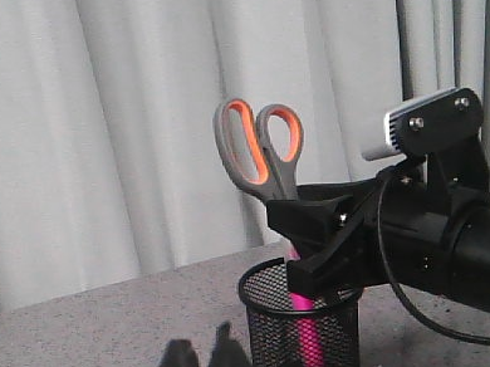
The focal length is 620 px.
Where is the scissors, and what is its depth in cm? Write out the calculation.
Location: (275, 182)
Endpoints: (252, 194), (260, 110)
Size in pixels = sqrt((260 - 252)^2 + (194 - 110)^2) = 84 px
Real size ≈ 6.2 cm
Distance = focal length * real size / size in pixels = 620 * 6.2 / 84 = 45.8 cm
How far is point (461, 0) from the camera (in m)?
0.77
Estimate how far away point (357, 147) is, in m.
0.79
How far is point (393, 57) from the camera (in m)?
0.76
